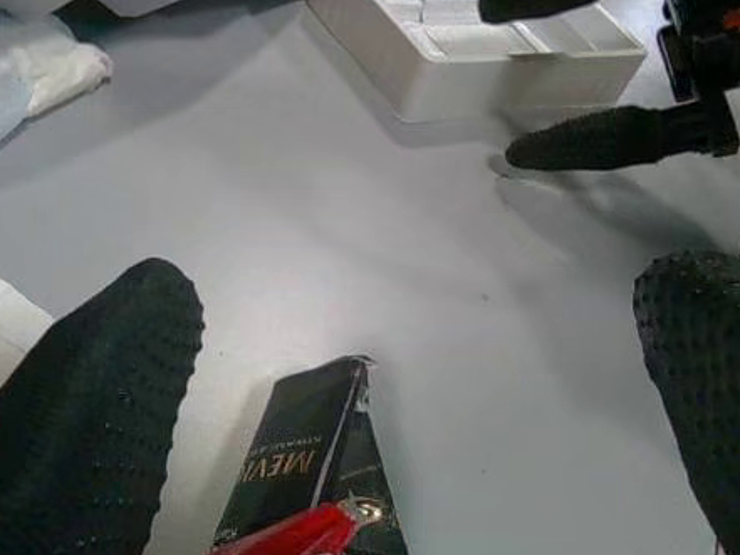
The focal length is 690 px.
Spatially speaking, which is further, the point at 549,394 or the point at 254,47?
the point at 254,47

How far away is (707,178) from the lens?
310 mm

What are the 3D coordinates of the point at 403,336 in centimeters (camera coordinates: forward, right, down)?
(20.2, 1.0, 1.7)

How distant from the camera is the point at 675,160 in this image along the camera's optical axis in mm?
312

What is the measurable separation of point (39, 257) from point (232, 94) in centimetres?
10.2

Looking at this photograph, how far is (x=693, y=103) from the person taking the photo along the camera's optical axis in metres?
0.252

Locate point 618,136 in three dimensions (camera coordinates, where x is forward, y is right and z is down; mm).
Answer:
(256, 93, -53)

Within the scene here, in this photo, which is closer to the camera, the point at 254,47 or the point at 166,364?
the point at 166,364

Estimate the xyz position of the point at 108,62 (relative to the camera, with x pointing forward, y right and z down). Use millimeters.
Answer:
(232, -91, -75)

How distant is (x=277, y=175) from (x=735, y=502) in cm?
18.1

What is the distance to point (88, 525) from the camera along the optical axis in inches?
2.62

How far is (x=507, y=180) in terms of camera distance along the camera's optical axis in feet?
0.877

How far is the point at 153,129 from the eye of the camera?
22.8 centimetres

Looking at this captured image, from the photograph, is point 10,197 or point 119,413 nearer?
point 119,413

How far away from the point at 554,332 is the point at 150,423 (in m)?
0.163

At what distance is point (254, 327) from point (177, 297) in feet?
0.320

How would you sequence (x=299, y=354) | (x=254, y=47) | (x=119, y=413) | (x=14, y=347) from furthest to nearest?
(x=254, y=47) → (x=299, y=354) → (x=14, y=347) → (x=119, y=413)

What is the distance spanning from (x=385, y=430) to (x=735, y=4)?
0.598ft

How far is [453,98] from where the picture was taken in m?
0.280

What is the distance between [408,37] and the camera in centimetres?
26.9

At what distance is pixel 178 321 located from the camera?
0.302 feet

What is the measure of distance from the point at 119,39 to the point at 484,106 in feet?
0.493

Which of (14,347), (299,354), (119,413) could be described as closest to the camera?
(119,413)
